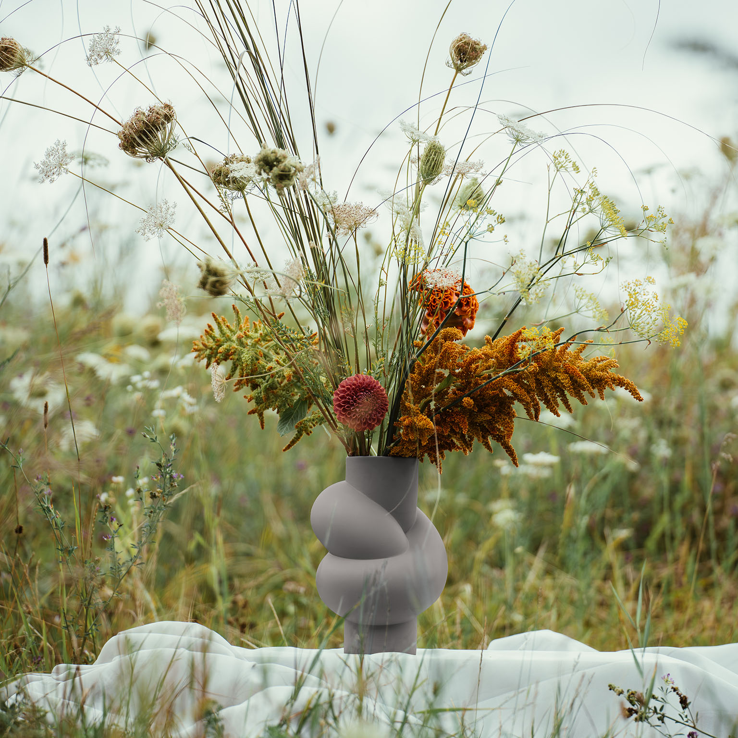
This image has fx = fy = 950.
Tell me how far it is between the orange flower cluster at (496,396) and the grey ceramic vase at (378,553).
0.243 m

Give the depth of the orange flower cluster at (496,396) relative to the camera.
1.157 m

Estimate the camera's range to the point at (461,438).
1.168 m

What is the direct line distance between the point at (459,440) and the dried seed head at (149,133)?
0.520 m

